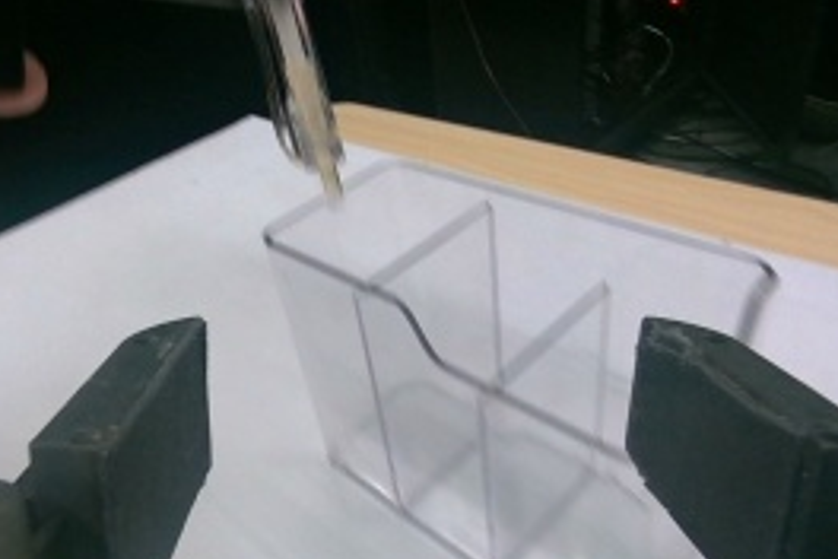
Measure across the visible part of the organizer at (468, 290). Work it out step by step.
Physical span ≈ 11.2 cm
Edge pixels: (437, 537), (537, 199)
Span in the image = √((537 - 437)² + (537 - 199)²) = 352 px
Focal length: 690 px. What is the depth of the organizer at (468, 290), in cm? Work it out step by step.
Distance = focal length × physical span / span in the image = 690 × 11.2 / 352 = 22.0 cm
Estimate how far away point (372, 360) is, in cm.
19.4
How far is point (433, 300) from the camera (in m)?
0.232
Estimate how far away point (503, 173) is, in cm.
48.0
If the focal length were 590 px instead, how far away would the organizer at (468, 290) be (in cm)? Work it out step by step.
Distance = focal length × physical span / span in the image = 590 × 11.2 / 352 = 18.8 cm
